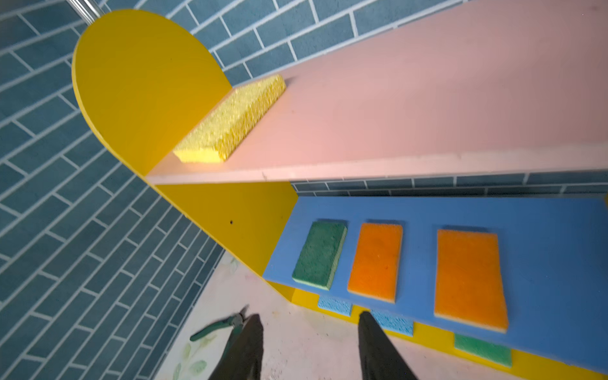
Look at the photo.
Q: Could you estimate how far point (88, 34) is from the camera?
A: 0.234 metres
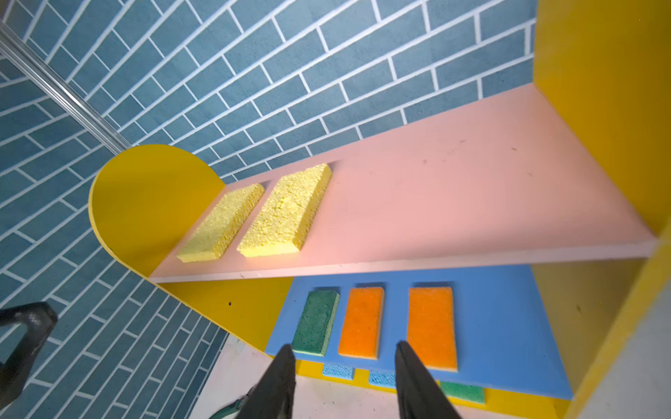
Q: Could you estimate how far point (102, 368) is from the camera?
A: 0.556 metres
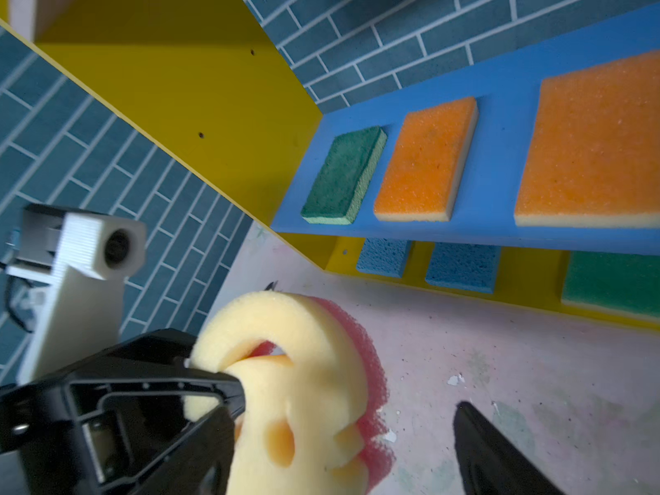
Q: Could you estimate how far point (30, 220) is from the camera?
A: 0.140 metres
